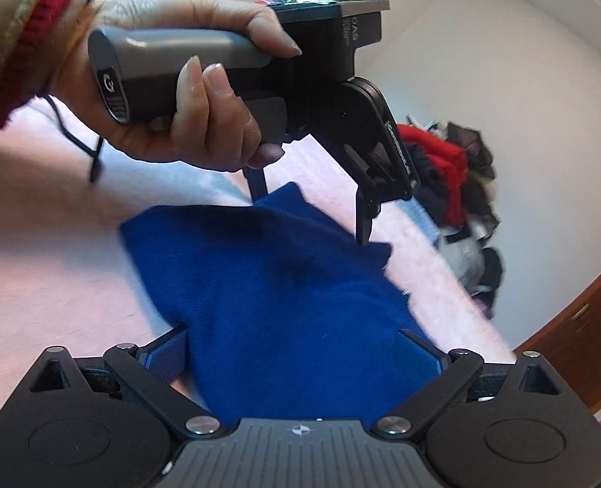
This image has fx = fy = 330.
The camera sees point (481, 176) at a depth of 1.860 meters.
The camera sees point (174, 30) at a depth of 0.119 meters.
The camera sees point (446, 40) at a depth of 2.291 meters.
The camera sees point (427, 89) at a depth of 2.403 meters.
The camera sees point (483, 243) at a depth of 2.119 meters.
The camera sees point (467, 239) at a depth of 1.856 meters.
